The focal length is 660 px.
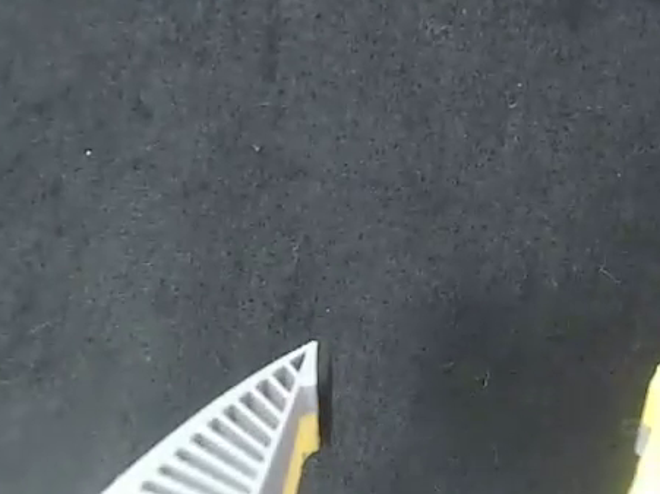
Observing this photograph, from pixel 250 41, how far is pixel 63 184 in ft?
0.205

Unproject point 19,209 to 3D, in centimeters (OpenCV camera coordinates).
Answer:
(-8.1, -1.0, 17.9)

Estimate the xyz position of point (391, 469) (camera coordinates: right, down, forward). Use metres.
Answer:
(0.016, 0.057, 0.169)

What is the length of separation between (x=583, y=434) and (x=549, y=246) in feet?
0.163

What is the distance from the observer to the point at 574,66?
7.11 inches

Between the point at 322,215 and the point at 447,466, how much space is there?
7.3 cm

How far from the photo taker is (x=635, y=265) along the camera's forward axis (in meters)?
0.174

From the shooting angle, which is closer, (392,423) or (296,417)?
(296,417)

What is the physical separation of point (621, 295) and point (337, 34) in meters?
0.104

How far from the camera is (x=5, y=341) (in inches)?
6.91

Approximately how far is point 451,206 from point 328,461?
7.4 cm

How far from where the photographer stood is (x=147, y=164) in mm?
180

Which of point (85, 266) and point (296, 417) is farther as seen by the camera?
point (85, 266)

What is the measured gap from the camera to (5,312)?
176mm

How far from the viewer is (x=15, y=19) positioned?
185 millimetres

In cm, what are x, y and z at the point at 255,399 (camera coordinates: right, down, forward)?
(-1.3, 2.6, 11.4)

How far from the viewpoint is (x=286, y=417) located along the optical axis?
0.360 ft

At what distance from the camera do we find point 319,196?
7.00 inches

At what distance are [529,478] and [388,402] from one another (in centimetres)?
4.1

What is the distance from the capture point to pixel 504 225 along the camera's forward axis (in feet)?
0.577
